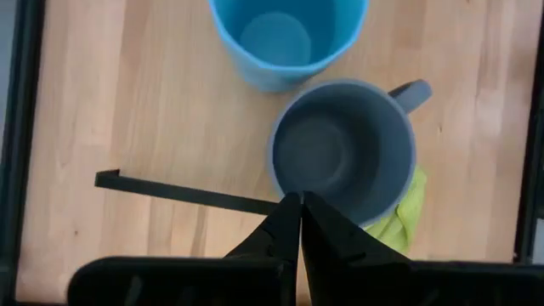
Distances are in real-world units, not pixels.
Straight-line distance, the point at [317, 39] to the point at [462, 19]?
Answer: approx. 32.6 cm
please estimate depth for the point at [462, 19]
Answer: approx. 40.8 cm
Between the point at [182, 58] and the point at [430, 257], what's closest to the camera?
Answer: the point at [182, 58]
